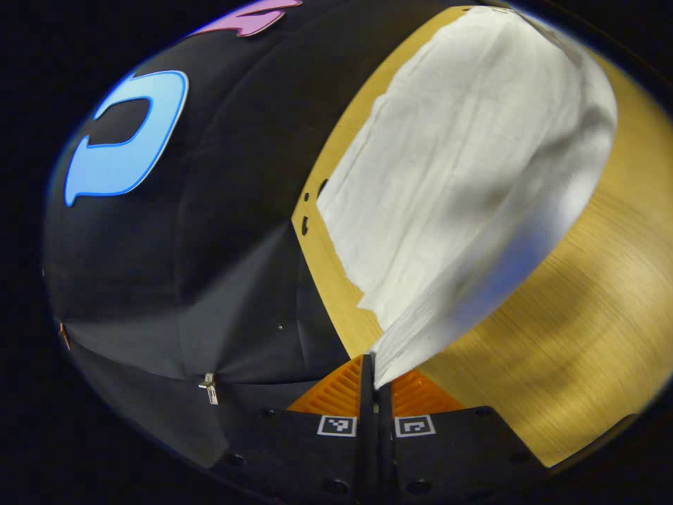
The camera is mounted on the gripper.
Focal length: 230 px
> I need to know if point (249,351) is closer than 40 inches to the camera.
Yes
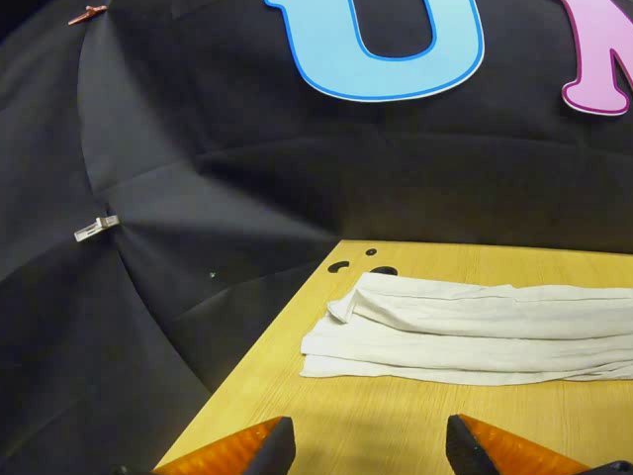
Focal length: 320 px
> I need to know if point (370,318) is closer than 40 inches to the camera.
Yes
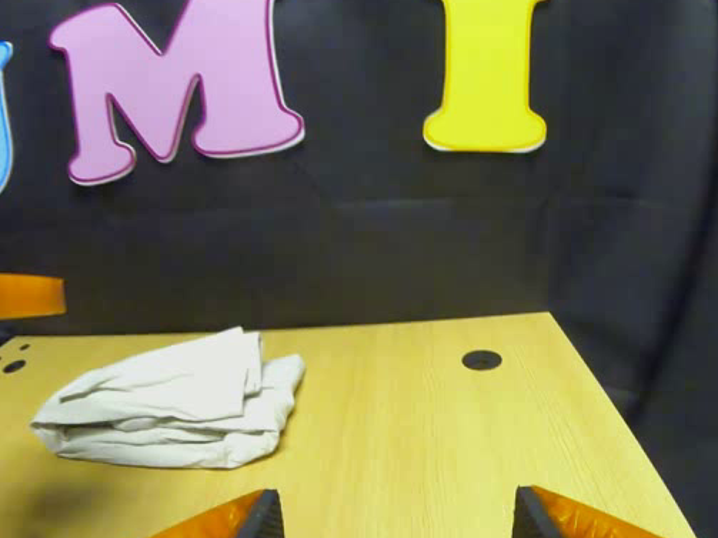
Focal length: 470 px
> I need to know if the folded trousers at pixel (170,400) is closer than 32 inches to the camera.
Yes
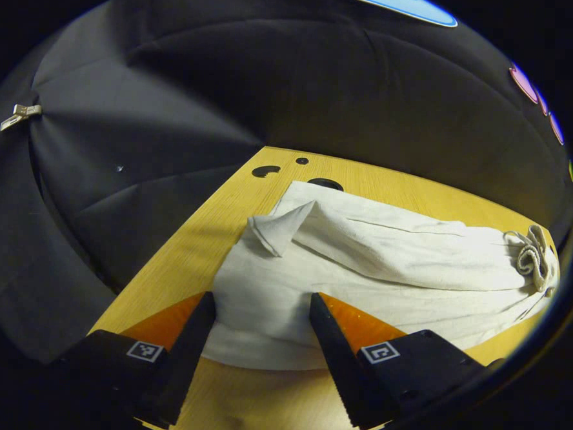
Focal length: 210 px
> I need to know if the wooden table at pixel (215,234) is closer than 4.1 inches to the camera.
No
